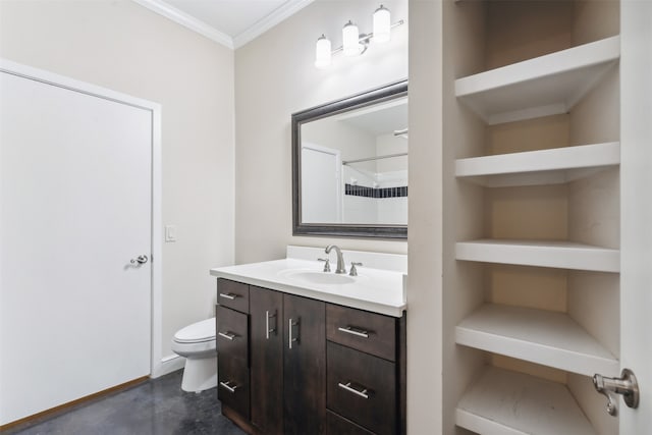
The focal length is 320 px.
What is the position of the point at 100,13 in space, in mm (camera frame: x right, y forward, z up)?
(-1448, 2023, 1308)

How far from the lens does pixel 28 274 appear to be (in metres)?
1.78

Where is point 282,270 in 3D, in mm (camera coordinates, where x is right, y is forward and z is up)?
(-253, 1840, -309)

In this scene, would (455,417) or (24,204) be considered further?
(24,204)

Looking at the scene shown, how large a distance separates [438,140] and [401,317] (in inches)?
24.0

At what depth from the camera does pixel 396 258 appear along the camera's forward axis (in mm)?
1716

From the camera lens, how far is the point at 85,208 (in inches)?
77.5

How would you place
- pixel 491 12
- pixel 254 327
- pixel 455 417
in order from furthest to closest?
pixel 254 327 → pixel 491 12 → pixel 455 417

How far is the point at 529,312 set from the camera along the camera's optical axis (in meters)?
1.20

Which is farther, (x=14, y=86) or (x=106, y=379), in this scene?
(x=106, y=379)

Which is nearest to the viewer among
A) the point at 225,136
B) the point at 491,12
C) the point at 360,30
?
the point at 491,12

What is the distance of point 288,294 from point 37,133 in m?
1.72

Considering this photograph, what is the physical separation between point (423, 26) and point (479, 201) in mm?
669

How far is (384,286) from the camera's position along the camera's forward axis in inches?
55.7

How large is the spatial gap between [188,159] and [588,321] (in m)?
2.54

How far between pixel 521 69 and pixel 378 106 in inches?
38.0

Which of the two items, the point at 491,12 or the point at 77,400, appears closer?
the point at 491,12

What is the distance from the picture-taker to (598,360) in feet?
2.72

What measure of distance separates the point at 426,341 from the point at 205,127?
2.33 meters

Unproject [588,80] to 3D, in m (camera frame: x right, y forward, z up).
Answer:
(0.77, 0.93, 0.40)

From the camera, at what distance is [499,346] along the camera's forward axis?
966mm

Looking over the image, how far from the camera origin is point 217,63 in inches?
105

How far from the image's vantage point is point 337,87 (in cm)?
204
